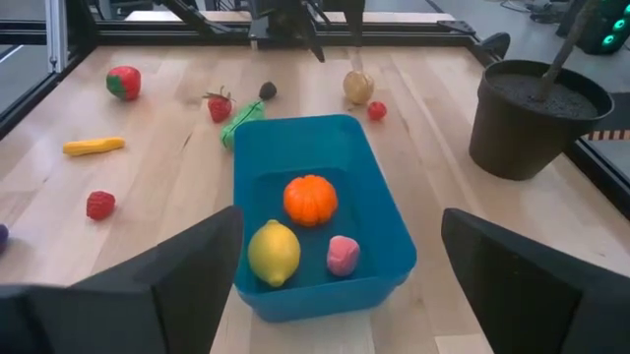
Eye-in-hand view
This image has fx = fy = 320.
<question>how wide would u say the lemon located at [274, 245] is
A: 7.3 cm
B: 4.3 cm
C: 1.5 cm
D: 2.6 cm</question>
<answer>B</answer>
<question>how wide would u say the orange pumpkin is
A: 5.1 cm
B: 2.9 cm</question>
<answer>A</answer>
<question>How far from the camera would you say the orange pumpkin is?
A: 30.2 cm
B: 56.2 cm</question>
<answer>A</answer>
